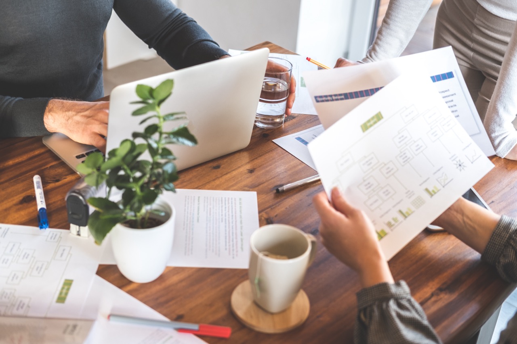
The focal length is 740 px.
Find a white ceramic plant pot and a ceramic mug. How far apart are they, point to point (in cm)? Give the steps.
White ceramic plant pot: at (144, 246), depth ~ 94.0 cm
Ceramic mug: at (279, 264), depth ~ 89.1 cm
Gap in the image plane ~ 17.1 cm
Depth gap = 94.0 - 89.1 = 4.9 cm
Straight-line distance = sqrt(gap in the image plane**2 + depth gap**2) = sqrt(17.1**2 + 4.9**2) = 17.8 cm
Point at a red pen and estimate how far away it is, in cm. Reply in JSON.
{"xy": [177, 325], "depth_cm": 91.4}
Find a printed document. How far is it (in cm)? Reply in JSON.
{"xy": [382, 73], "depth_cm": 114.4}
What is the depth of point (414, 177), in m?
1.042
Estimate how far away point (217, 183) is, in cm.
118.3
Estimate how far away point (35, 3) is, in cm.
138.5
